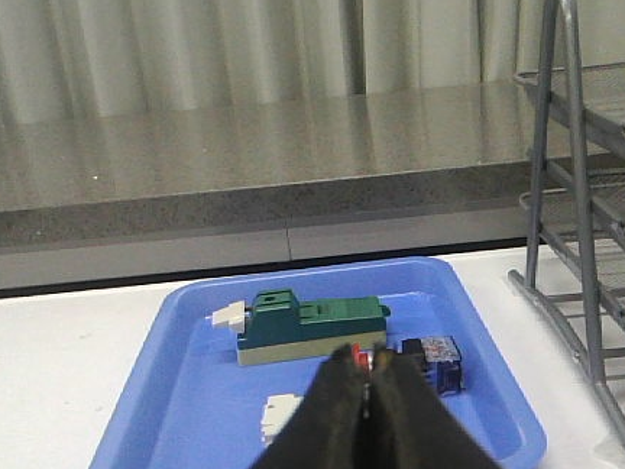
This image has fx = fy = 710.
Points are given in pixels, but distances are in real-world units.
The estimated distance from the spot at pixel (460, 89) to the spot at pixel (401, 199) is 55.9 cm.
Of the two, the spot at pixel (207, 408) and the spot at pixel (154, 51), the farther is the spot at pixel (154, 51).
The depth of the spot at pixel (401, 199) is 73.9 cm.
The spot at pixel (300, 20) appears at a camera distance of 129.3 cm.
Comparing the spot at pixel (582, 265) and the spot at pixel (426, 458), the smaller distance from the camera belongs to the spot at pixel (426, 458).
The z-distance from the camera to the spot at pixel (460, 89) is 122.7 cm.
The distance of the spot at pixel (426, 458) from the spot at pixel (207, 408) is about 45.7 cm.
